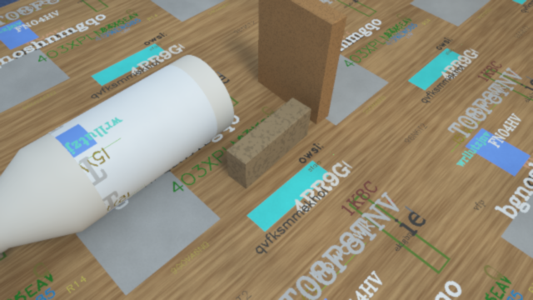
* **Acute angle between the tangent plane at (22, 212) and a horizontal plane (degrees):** 49
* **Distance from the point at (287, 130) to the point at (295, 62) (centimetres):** 5.1
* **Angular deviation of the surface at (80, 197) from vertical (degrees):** 26
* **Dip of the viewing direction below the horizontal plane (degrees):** 50
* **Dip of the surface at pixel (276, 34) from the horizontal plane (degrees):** 90
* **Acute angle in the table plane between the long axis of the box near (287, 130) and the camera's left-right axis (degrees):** 48
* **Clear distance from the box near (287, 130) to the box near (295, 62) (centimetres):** 1.2
